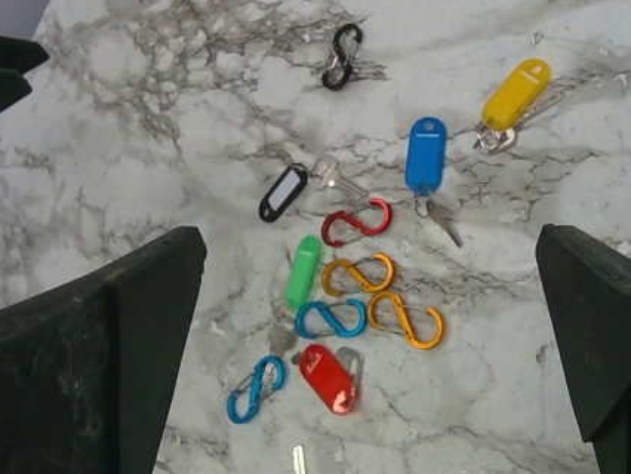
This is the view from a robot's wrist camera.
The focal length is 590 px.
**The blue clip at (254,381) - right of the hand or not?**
No.

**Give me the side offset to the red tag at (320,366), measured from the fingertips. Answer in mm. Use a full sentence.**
I need to move sideways to line up with the red tag at (320,366), and the move is 38 mm to the left.

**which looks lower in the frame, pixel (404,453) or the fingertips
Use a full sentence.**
Pixel (404,453) is lower in the frame.

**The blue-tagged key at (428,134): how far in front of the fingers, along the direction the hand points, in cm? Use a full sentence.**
In the gripper's forward direction, the gap from the tips to the blue-tagged key at (428,134) measures 15.9 cm.

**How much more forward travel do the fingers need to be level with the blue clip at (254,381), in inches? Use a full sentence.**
The forward distance from the fingertips along the tool axis to the blue clip at (254,381) is 1.9 in.

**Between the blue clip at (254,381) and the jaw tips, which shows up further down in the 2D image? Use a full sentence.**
In the 2D image, the blue clip at (254,381) appears further down.

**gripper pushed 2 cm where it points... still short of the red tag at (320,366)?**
Yes.

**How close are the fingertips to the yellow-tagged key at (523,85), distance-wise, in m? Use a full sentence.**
Right now, the yellow-tagged key at (523,85) is 0.210 m from the gripper tips.

